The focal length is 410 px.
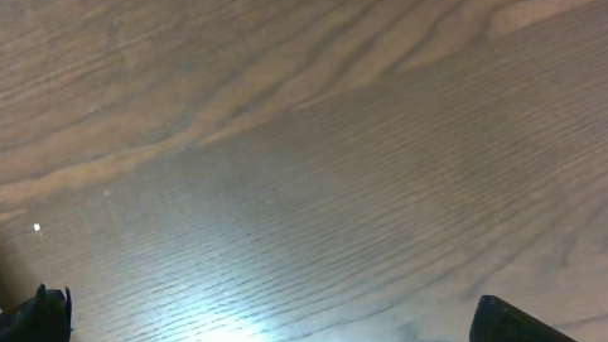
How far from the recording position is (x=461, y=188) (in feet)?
1.023

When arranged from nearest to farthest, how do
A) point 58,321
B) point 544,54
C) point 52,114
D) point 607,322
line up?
1. point 58,321
2. point 52,114
3. point 544,54
4. point 607,322

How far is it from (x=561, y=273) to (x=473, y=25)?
0.196 meters

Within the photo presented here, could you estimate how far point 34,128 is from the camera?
28.5 centimetres

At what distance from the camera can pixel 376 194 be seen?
0.308 m

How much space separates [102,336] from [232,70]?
0.227m

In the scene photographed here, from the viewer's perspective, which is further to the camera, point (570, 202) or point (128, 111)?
point (570, 202)

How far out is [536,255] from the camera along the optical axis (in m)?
0.320

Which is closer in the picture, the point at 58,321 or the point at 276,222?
the point at 58,321

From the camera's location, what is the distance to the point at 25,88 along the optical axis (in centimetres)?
28.3

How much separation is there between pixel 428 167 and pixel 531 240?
0.097 metres

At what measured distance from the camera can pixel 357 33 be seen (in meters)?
0.296

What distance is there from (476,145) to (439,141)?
2.7cm

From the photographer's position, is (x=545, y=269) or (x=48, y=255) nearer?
(x=48, y=255)

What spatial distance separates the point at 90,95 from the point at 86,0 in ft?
0.220

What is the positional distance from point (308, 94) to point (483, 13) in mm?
136

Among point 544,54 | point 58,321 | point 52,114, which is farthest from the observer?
point 544,54

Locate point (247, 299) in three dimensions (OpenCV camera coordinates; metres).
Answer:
(-0.043, 0.098, 0.308)

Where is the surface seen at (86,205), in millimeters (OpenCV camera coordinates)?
(-164, 26, 293)

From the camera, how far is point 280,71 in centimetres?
29.5

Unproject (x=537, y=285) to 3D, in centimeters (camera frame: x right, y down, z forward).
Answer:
(17.6, 8.7, 32.3)

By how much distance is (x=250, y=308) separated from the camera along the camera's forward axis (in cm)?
30.9

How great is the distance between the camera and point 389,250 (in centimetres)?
31.2
